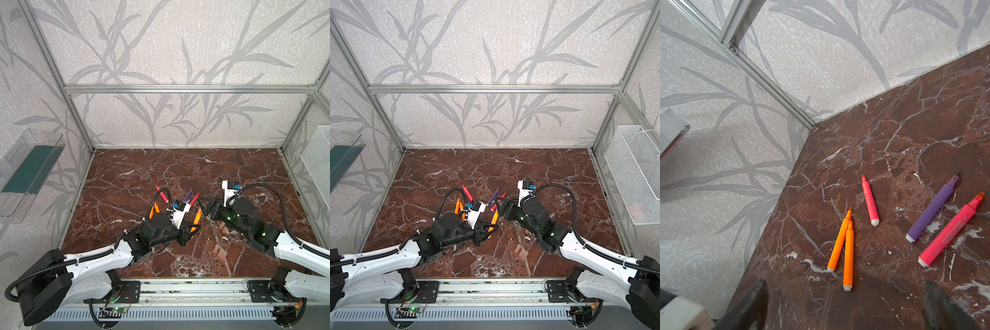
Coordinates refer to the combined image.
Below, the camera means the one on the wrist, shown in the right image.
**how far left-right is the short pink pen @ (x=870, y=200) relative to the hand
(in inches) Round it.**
2 in right.

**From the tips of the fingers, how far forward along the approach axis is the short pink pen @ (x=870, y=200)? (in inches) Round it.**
10 in.

